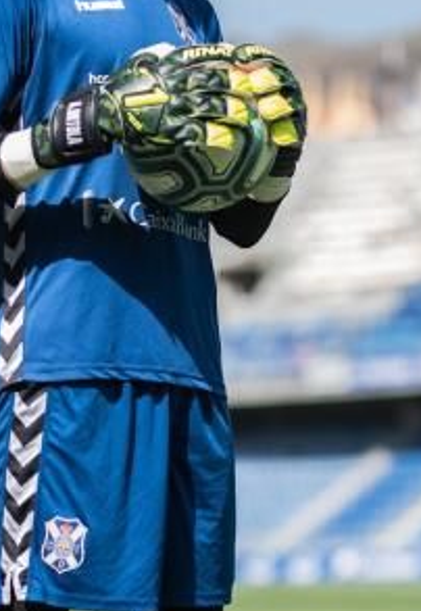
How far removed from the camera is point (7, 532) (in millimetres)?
4491

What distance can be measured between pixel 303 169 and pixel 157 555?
55.5m

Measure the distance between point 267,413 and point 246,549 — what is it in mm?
6783

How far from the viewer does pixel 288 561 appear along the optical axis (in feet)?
154

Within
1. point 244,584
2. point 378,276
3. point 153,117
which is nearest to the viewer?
point 153,117

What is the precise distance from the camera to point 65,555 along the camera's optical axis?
4.45m

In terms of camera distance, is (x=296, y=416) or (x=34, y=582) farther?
(x=296, y=416)

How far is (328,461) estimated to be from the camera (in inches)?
2101

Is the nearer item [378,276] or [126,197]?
[126,197]

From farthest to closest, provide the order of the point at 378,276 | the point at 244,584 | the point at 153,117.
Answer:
the point at 378,276, the point at 244,584, the point at 153,117

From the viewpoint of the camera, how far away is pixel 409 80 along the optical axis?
7628 cm

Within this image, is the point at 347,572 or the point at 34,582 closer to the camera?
the point at 34,582

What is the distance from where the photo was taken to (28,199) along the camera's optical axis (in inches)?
182

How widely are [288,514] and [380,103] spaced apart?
24828mm

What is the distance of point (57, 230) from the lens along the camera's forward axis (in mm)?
4611

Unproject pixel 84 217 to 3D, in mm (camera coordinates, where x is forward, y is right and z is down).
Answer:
(4608, -227, -157)

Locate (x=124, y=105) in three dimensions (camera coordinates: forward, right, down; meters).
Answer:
(4.36, -0.15, -0.34)

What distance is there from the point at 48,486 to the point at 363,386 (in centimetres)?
4611

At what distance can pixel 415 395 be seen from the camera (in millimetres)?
51216

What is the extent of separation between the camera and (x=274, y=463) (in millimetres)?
54485

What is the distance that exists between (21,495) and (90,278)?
0.41 metres

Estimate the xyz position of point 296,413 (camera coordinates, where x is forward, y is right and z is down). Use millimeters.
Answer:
(55987, 1889, 2367)

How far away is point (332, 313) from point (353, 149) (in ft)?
23.1
